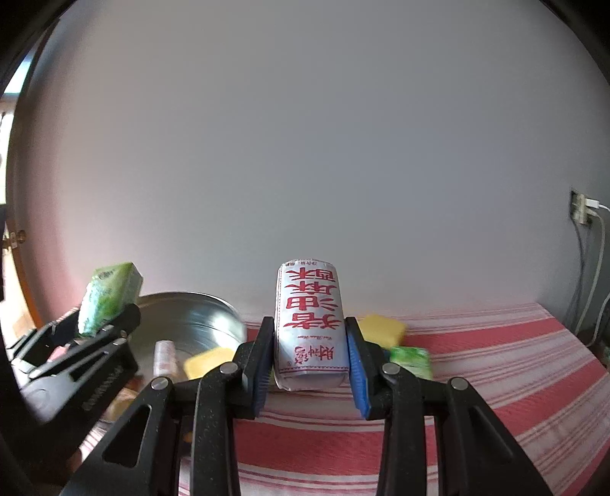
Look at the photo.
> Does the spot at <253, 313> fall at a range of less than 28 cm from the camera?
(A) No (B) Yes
A
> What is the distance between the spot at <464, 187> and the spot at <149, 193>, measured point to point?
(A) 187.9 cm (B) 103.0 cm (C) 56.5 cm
C
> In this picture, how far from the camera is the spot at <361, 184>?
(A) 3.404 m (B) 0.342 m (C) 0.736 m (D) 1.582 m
B
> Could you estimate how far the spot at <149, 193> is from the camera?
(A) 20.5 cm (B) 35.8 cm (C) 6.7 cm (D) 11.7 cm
B
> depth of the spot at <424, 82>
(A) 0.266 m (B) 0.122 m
A
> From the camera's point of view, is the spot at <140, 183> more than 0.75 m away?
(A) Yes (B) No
B
